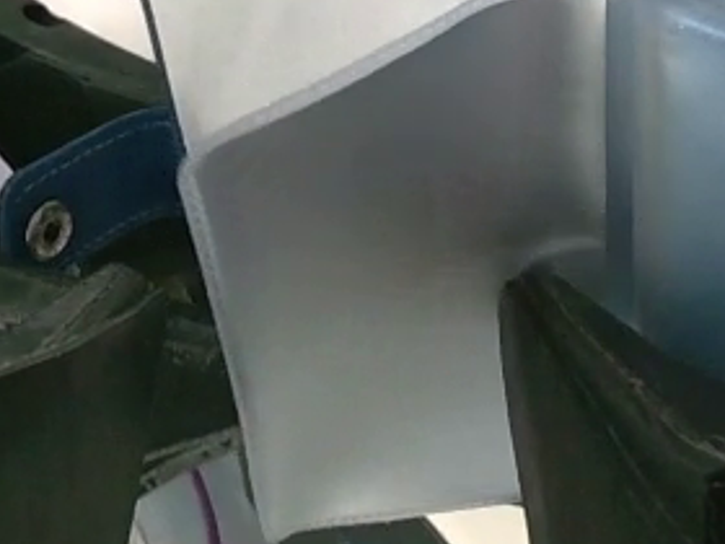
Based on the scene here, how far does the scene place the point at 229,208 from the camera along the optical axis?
0.406 ft

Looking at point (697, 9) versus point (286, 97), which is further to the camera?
point (286, 97)

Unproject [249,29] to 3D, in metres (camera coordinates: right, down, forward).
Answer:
(-0.014, -0.030, 0.123)

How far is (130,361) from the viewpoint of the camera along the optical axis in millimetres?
130

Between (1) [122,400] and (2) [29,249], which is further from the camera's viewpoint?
(2) [29,249]

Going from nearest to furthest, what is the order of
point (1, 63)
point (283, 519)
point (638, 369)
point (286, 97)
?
point (638, 369)
point (286, 97)
point (283, 519)
point (1, 63)

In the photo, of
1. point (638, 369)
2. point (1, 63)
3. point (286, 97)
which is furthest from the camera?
point (1, 63)

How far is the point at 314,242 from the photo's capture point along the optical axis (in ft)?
0.420

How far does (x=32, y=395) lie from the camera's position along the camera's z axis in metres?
0.094

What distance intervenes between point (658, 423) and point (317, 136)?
0.053 m

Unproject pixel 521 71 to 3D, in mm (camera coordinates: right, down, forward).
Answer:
(19, -24, 120)

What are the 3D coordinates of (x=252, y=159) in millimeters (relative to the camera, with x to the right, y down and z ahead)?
(-13, -13, 120)

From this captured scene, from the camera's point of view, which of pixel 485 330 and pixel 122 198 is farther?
pixel 122 198

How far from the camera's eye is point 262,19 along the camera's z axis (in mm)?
122

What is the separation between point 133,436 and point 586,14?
0.257ft

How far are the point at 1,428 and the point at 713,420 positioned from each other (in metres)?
0.060

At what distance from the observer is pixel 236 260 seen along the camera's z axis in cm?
12.8

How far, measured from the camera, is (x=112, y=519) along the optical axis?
0.124 m

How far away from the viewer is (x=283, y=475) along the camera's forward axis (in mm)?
152

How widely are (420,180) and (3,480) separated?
0.061 metres

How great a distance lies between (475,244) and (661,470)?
0.056 meters

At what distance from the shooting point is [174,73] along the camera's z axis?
0.128 m

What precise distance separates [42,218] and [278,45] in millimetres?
58
